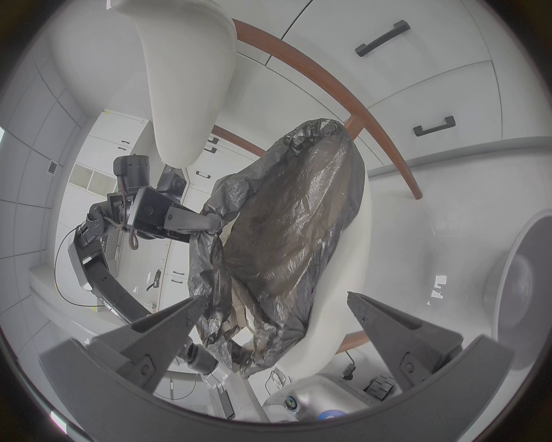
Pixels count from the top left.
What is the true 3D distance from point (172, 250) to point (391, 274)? 144.5 centimeters
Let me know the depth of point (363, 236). 12.0 centimeters
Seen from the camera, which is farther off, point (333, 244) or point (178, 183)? point (178, 183)
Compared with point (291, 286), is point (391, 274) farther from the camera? yes
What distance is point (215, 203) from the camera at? 15.7 centimeters
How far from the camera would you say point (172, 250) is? 110.7 centimeters
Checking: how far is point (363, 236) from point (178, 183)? 23.5 centimeters
